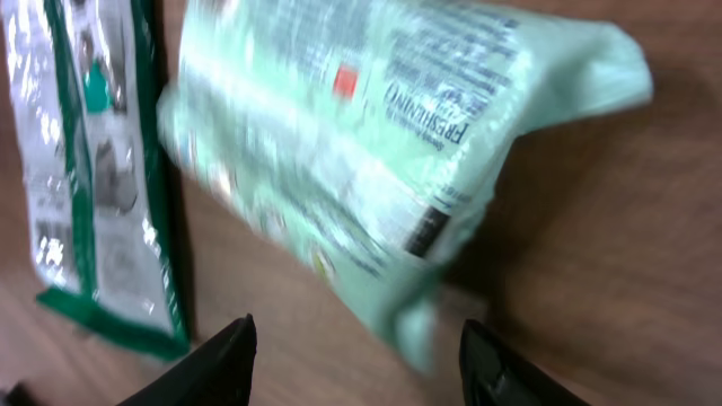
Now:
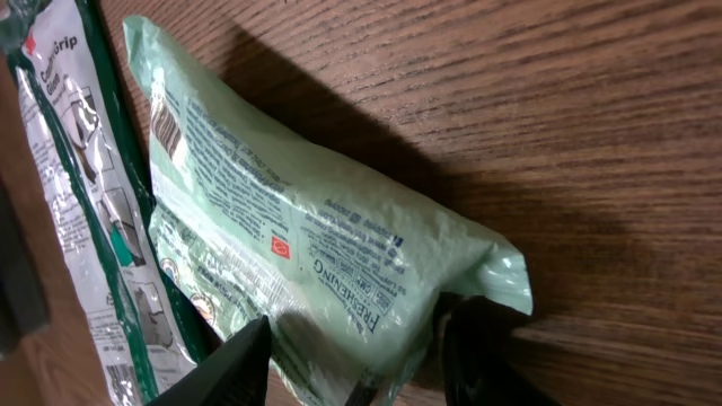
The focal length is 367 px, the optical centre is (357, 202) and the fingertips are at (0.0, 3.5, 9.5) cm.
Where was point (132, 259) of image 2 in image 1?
[109, 105]
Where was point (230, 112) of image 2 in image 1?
out of view
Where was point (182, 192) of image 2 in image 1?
[223, 48]
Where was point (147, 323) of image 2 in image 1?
[104, 183]
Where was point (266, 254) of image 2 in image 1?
[321, 102]
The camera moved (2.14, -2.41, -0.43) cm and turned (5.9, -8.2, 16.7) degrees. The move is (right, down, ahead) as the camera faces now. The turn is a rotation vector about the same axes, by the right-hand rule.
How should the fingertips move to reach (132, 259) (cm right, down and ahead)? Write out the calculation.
In image 1: (109, 105)
Lens distortion: small
Without the rotation = (109, 105) rotated by (-5.9, 8.2, -16.7) degrees = (171, 211)
Shift in y = 211 - 259 = -48 px
Pixels from centre = 211 - 202 = 9 px
Depth = (focal length * move down - pixels from centre * move ahead) / shift = (367 * (-2.41) - 9 * (-0.43)) / (-48) = (-884.47 - (-3.87)) / (-48) = -880.6 / (-48) = 18.3 cm
Right of the camera = (x - centre x) * depth / focal length = (132 - 357) * 18.3 / 367 = -11.2 cm
Down from the camera = (y - centre y) * depth / focal length = (259 - 202) * 18.3 / 367 = 2.8 cm
From the fingertips = (right, down, depth) - fingertips = (-11.2, 2.8, 18.3) - (0.0, 3.5, 9.5) = (-11.2, -0.7, 8.8) cm
If I closed now, would that point be between the fingertips? no
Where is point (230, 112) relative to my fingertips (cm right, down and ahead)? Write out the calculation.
In image 1: out of view, so can't triangulate
Depth ~ 9.3 cm
Right of the camera = (x - centre x) * depth / focal length = (230 - 357) * 9.3 / 367 = -3.2 cm
Down from the camera = (y - centre y) * depth / focal length = (112 - 202) * 9.3 / 367 = -2.3 cm
From the fingertips = (right, down, depth) - fingertips = (-3.2, -2.3, 9.3) - (0.0, 3.5, 9.5) = (-3.2, -5.8, -0.2) cm
If I closed now, would that point be between the fingertips? no
